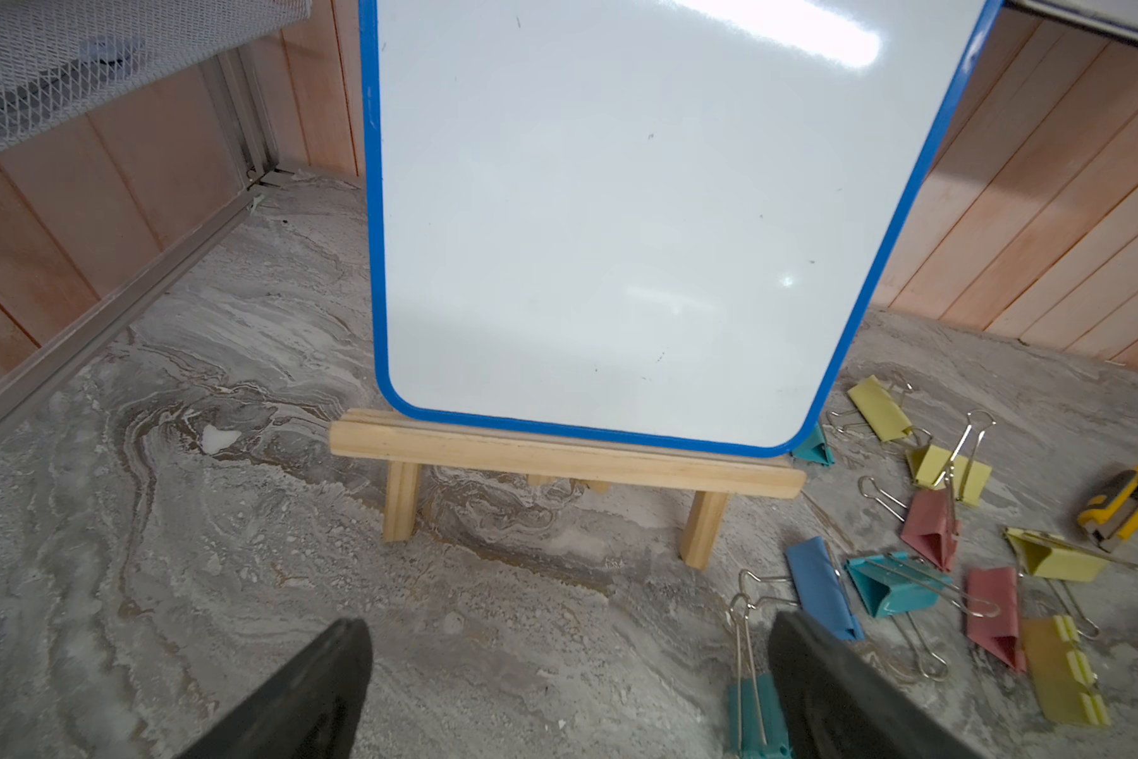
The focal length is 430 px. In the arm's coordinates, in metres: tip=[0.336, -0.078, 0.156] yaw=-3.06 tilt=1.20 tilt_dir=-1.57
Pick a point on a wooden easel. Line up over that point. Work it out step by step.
Wooden easel: at (385, 436)
Where the gripper would land: (513, 711)
Error right in the picture ≈ -0.070 m
Error up in the picture ≈ 0.082 m
Picture right, in the arm's axes = (cos(yaw), sin(yaw)) = (cos(-3.06), sin(-3.06)) = (-0.997, -0.082)
Picture up, in the arm's axes = (-sin(yaw), cos(yaw)) = (0.082, -0.997)
Move = error right · picture right + error up · picture up = -0.070 · (-0.997, -0.082) + 0.082 · (0.082, -0.997) = (0.077, -0.076) m
New position = tip + move = (0.336, -0.078) + (0.077, -0.076) = (0.413, -0.154) m
Distance to move = √(0.077² + (-0.076)²) = 0.108 m
Lined up already (within 0.02 m)? 0.108 ≥ 0.02, so no
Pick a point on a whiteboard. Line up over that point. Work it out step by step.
Whiteboard: at (646, 175)
Where the gripper would land: (513, 711)
Error right in the picture ≈ 0.022 m
Error up in the picture ≈ 0.136 m
Picture right, in the arm's axes = (cos(yaw), sin(yaw)) = (cos(-3.06), sin(-3.06)) = (-0.997, -0.082)
Picture up, in the arm's axes = (-sin(yaw), cos(yaw)) = (0.082, -0.997)
Move = error right · picture right + error up · picture up = 0.022 · (-0.997, -0.082) + 0.136 · (0.082, -0.997) = (-0.011, -0.137) m
New position = tip + move = (0.336, -0.078) + (-0.011, -0.137) = (0.325, -0.215) m
Distance to move = √((-0.011)² + (-0.137)²) = 0.137 m
Lined up already (within 0.02 m)? 0.137 ≥ 0.02, so no
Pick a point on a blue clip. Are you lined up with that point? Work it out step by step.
Blue clip: at (891, 583)
Where the gripper would land: (513, 711)
Error right in the picture ≈ 0.228 m
Error up in the picture ≈ 0.062 m
Picture right, in the arm's axes = (cos(yaw), sin(yaw)) = (cos(-3.06), sin(-3.06)) = (-0.997, -0.082)
Picture up, in the arm's axes = (-sin(yaw), cos(yaw)) = (0.082, -0.997)
Move = error right · picture right + error up · picture up = 0.228 · (-0.997, -0.082) + 0.062 · (0.082, -0.997) = (-0.222, -0.081) m
New position = tip + move = (0.336, -0.078) + (-0.222, -0.081) = (0.114, -0.159) m
Distance to move = √((-0.222)² + (-0.081)²) = 0.236 m
Lined up (within 0.02 m)? 0.236 ≥ 0.02, so no
